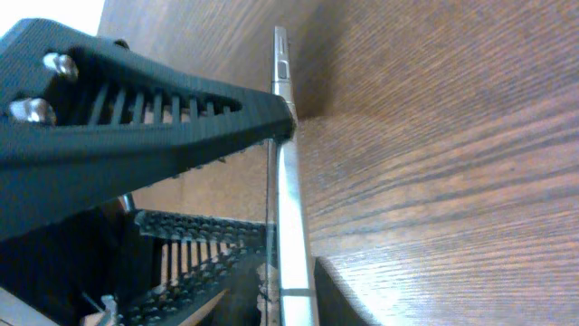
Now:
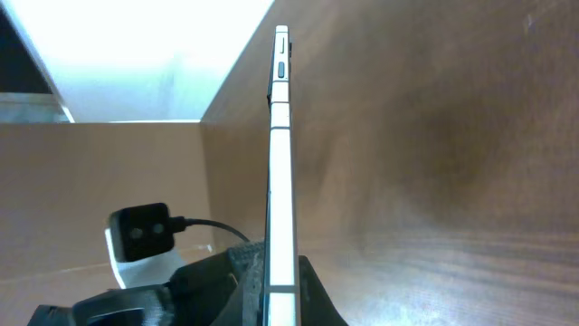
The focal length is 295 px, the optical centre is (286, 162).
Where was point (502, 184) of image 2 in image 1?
[457, 54]
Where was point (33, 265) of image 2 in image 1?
out of view
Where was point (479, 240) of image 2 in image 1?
[443, 155]
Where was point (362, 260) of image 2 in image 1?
hidden
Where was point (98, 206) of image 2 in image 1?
out of view
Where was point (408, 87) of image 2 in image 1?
out of view
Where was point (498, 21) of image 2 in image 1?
out of view
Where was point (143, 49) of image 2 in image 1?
out of view
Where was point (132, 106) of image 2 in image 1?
out of view
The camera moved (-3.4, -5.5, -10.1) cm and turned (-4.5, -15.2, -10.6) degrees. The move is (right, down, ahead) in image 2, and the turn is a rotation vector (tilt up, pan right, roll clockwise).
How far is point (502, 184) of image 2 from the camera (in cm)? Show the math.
Same point in image 1: (457, 54)
Lens distortion: small
With the camera's turn undone = (457, 54) rotated by (4.5, 15.2, 10.6) degrees = (620, 48)
Parallax in y = 48 - 184 = -136 px
Pixels from centre = 48 - 162 = -114 px
Depth = (focal length * move down - pixels from centre * move ahead) / parallax = (295 * (-5.5) - (-114) * (-10.1)) / (-136) = (-1622.5 - 1151.4) / (-136) = -2773.9 / (-136) = 20.4 cm
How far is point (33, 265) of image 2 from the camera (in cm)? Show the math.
Same point in image 1: out of view, so can't triangulate
Depth ≈ 74.0 cm
